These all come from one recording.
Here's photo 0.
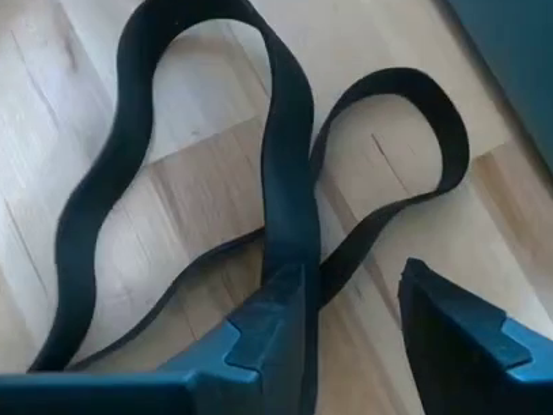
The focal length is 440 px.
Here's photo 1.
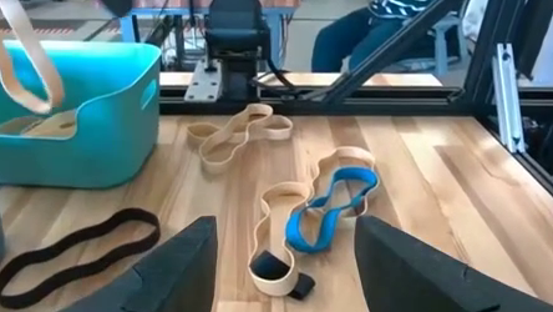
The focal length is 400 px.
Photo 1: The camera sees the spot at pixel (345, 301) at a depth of 33.0cm.
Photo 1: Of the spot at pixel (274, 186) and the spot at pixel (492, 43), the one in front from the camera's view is the spot at pixel (274, 186).
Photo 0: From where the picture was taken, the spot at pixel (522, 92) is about 13.3cm away.
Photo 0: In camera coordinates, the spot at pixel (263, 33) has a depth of 14.0cm.
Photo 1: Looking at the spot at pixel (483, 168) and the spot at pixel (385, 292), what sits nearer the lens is the spot at pixel (385, 292).
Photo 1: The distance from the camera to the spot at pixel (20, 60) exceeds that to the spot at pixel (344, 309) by 21.4cm.
